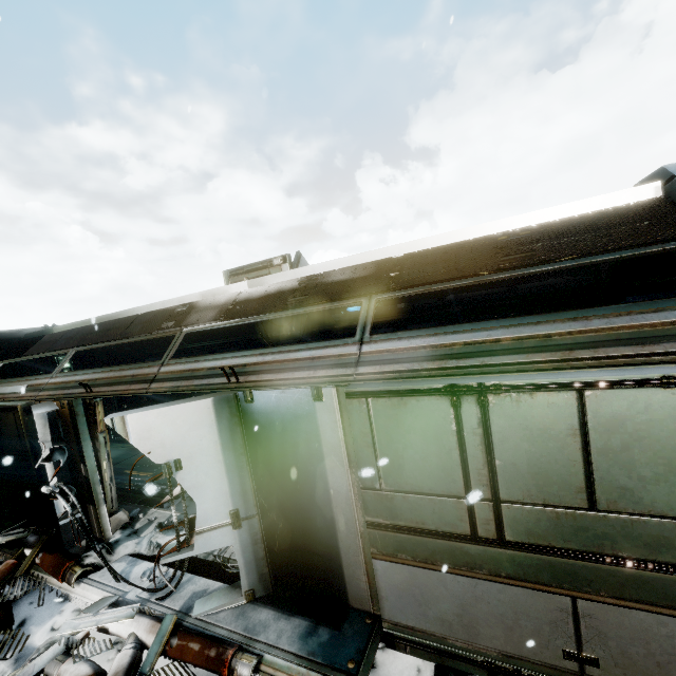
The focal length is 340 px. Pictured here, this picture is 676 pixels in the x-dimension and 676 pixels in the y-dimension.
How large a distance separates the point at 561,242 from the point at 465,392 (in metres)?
2.98

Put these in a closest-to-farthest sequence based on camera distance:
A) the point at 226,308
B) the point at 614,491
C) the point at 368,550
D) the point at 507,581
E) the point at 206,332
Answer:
the point at 614,491
the point at 507,581
the point at 368,550
the point at 226,308
the point at 206,332

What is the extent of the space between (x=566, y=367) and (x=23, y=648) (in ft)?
24.5

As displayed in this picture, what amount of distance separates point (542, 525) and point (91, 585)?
20.7ft

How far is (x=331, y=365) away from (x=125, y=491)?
8.73 metres

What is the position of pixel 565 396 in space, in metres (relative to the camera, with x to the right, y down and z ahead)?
(1.78, 0.46, 2.64)

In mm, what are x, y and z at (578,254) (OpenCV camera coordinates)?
(3016, -1054, 4242)

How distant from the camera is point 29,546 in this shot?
624 cm

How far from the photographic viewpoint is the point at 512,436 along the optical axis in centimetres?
284

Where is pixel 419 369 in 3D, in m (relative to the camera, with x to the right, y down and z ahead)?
(0.83, 0.32, 3.45)

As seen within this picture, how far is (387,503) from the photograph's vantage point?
3445mm

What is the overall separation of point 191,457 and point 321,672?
2.58 meters

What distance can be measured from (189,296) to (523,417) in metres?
8.03

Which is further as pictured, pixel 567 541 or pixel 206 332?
pixel 206 332

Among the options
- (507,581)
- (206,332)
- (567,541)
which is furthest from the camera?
(206,332)

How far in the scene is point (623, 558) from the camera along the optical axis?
2.62 meters

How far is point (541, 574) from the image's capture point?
2900 millimetres

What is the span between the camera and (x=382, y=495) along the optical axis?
3.45 metres

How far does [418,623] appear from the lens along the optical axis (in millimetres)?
3482

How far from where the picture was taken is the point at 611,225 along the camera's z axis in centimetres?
435

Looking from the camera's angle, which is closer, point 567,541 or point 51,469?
point 567,541

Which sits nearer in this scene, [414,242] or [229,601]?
[229,601]

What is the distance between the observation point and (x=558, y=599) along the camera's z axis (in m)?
2.87
